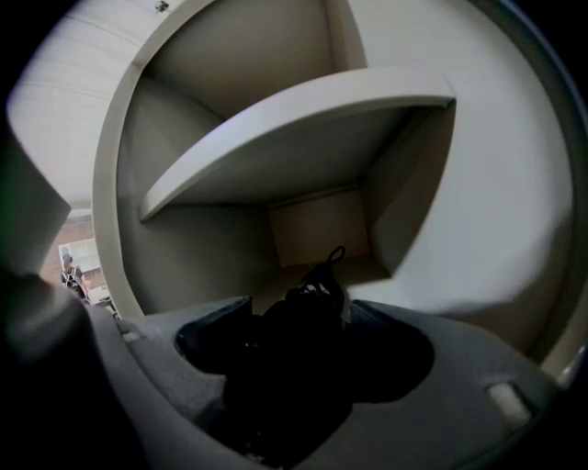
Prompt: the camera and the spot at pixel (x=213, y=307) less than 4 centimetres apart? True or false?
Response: False

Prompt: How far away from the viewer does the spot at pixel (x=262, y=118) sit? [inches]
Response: Roughly 2.4 inches from the viewpoint.

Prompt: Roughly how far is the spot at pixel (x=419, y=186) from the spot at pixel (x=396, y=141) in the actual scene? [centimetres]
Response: 5.5 centimetres

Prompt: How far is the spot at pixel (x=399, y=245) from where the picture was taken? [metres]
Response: It's about 0.174 metres away.

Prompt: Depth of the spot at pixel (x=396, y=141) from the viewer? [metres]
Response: I'd say 0.112 metres.

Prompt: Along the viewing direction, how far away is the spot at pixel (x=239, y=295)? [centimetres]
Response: Somewhere near 25.1 centimetres.

